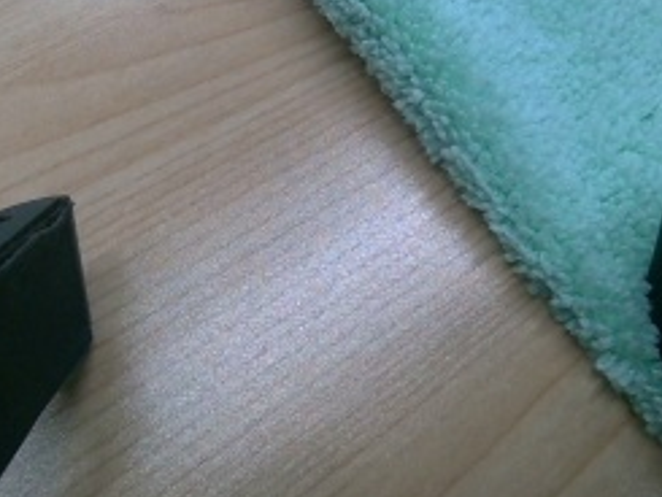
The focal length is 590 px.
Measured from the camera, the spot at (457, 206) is 0.103 m away.
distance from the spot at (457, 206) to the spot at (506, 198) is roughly 0.010 m
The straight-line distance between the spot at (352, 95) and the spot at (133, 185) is 0.044 m.
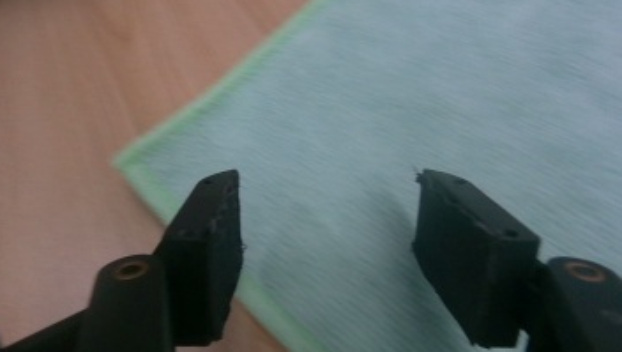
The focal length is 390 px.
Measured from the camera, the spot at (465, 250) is 0.076 m away.
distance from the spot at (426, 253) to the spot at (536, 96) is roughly 0.086 m
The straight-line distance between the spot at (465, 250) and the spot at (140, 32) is 0.169 m.
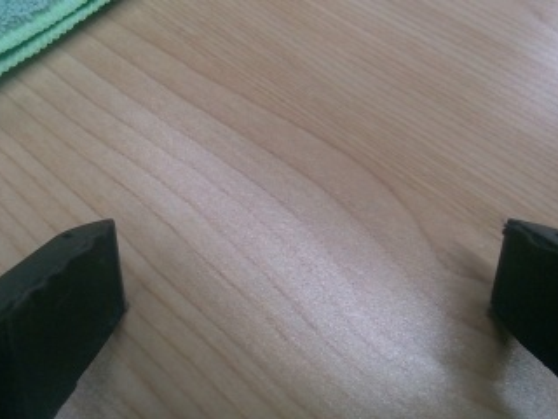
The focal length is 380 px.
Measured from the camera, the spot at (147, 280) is 0.099 m away.
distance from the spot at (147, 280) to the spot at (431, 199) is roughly 0.082 m
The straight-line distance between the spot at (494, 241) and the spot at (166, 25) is 0.132 m.
